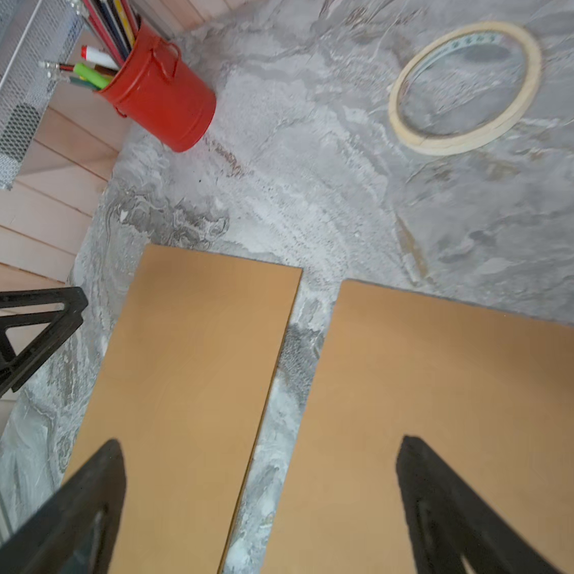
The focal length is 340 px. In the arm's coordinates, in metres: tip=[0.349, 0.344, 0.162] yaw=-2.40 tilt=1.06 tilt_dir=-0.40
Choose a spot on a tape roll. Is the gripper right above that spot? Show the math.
Tape roll: at (483, 32)
Going straight down, the gripper lands at: (412, 452)
Error right in the picture ≈ 0.099 m
Error up in the picture ≈ 0.256 m
Picture right, in the arm's axes = (cos(yaw), sin(yaw)) = (cos(-2.40), sin(-2.40)) = (-0.737, -0.675)
Picture up, in the arm's axes = (-sin(yaw), cos(yaw)) = (0.675, -0.737)
Move = error right * picture right + error up * picture up = 0.099 * (-0.737, -0.675) + 0.256 * (0.675, -0.737) = (0.100, -0.255) m
New position = tip + move = (0.349, 0.344) + (0.100, -0.255) = (0.449, 0.089) m
Length of the move = sqrt(0.100^2 + (-0.255)^2) = 0.274 m
Lined up (within 0.02 m)? 0.274 >= 0.02, so no
